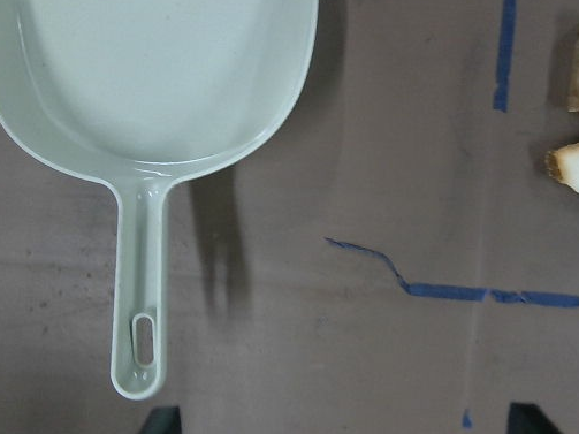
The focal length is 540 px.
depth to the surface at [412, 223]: 39.2 cm
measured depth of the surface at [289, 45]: 37.9 cm
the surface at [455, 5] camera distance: 38.1 cm
